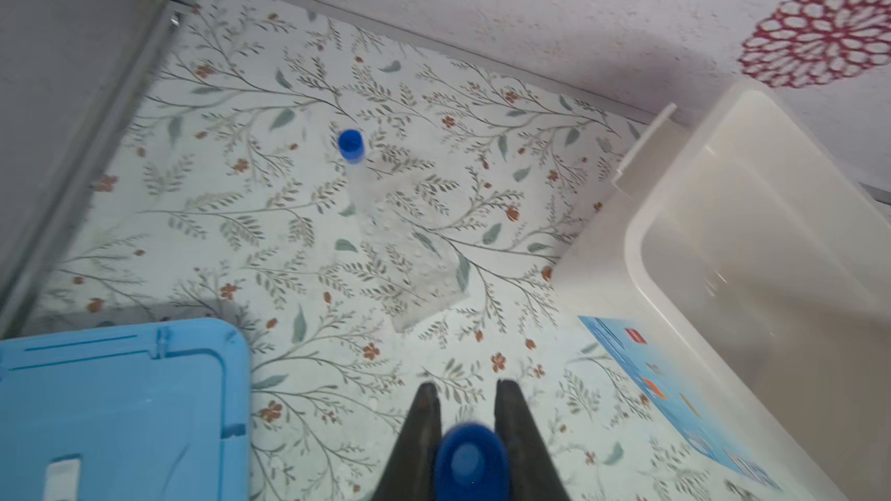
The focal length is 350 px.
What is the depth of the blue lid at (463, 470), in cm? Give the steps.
Physical span ≈ 1.4 cm
Edges: (434, 470), (509, 470)
Apparent span = 509 - 434 = 75 px
Depth = focal length * physical span / apparent span = 350 * 1.4 / 75 = 6.5 cm
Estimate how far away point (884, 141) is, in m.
0.526
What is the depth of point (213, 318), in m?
0.296
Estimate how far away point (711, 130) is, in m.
0.280
